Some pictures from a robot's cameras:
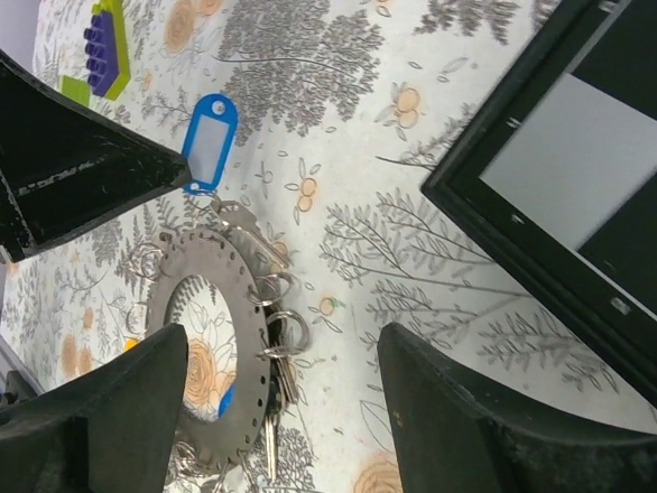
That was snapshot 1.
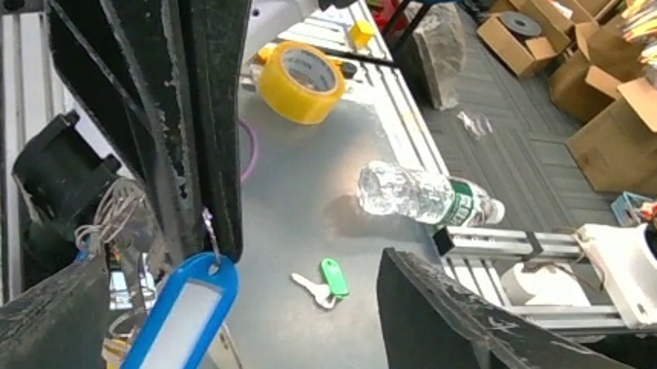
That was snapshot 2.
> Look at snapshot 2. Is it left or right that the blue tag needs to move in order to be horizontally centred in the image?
Right
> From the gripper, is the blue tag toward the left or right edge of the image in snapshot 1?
Left
